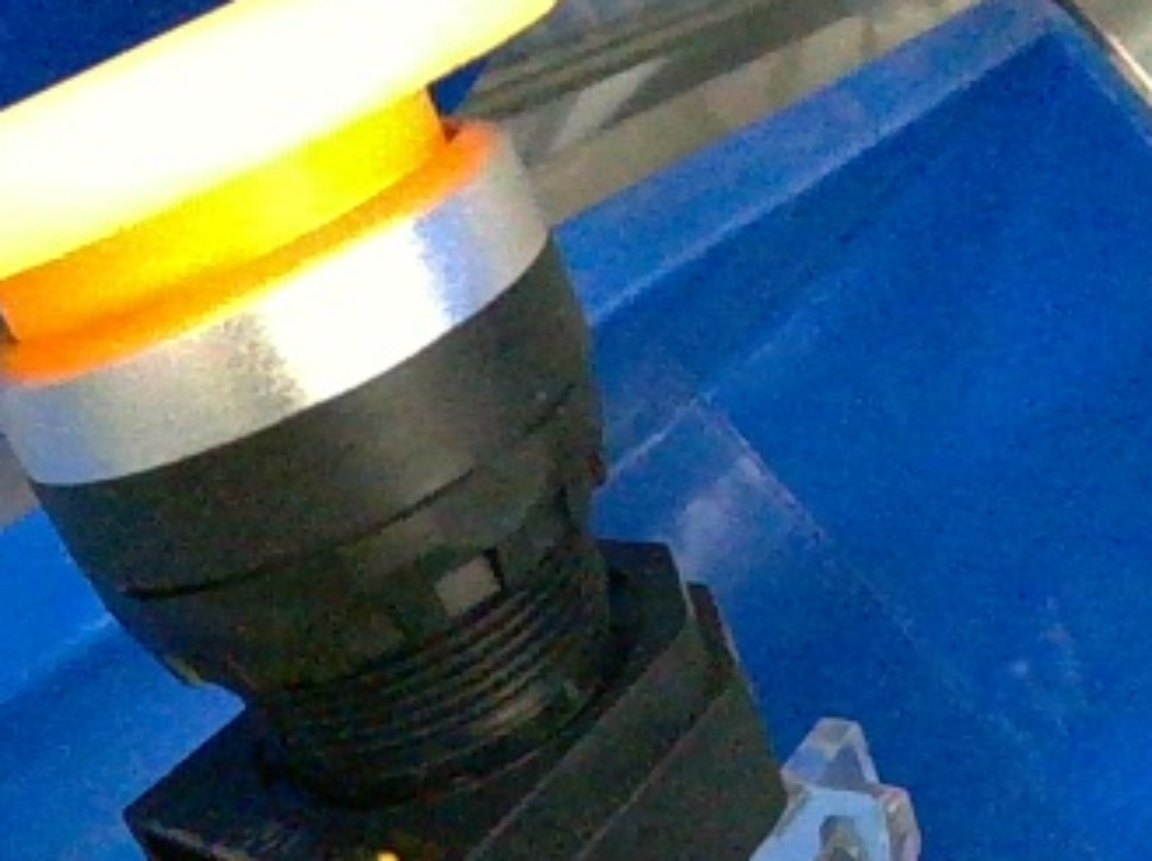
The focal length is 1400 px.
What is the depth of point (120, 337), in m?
0.066
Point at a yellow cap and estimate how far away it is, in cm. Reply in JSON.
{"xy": [194, 155], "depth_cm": 6.3}
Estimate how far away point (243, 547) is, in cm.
6.9
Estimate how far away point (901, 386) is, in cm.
45.4
